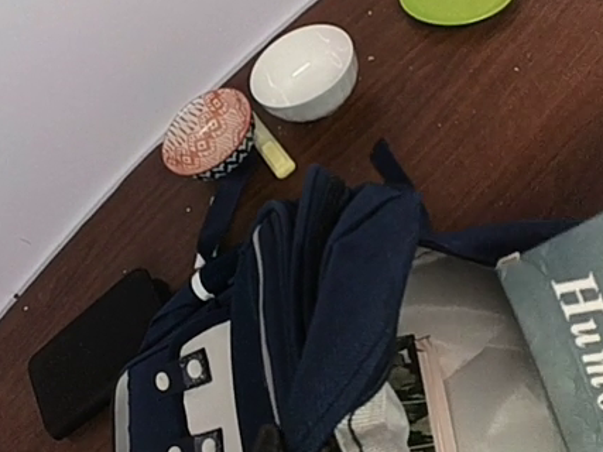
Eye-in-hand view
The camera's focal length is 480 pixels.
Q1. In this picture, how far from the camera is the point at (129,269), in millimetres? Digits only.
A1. 551

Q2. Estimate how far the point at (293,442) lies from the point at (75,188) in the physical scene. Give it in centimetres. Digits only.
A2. 63.4

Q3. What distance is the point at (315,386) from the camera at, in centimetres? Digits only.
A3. 9.4

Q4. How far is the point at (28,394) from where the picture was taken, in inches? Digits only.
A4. 21.2

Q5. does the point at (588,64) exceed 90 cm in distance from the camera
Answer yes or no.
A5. No.

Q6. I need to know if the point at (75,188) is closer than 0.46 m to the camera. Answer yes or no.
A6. No.

